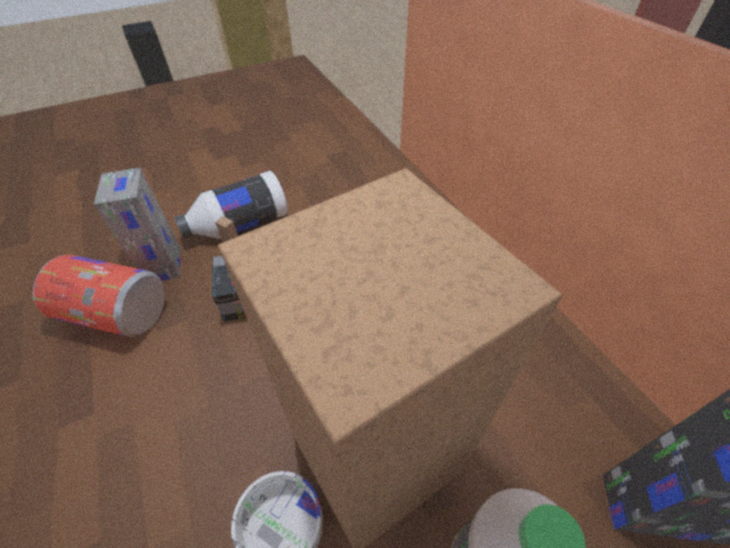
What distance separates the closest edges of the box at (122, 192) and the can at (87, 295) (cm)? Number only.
1.2

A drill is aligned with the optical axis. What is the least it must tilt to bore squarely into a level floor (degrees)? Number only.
41

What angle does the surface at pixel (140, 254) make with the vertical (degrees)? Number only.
0

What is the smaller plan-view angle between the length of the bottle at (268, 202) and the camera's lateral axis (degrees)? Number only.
31

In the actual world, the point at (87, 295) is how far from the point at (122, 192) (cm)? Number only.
11.3

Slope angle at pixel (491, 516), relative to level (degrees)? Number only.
55

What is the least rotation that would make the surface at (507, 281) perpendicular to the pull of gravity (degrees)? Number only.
0

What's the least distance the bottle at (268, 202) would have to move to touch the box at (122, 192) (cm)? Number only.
0.9

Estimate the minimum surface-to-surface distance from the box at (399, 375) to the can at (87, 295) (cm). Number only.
20.9

